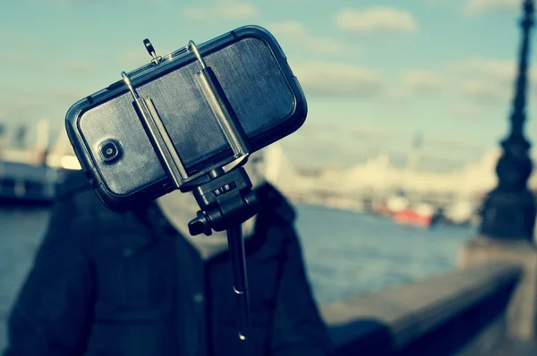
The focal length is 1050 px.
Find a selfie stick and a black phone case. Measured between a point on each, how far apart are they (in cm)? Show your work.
Selfie stick: at (213, 182), depth ≈ 62.4 cm
Black phone case: at (183, 117), depth ≈ 64.8 cm
Gap in the image plane ≈ 4.4 cm
Depth gap = 64.8 − 62.4 = 2.4 cm
Distance = √(gap in the image plane² + depth gap²) = √(4.4² + 2.4²) = 5.0 cm
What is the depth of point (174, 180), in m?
0.629
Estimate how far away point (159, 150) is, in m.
0.636
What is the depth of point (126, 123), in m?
0.652
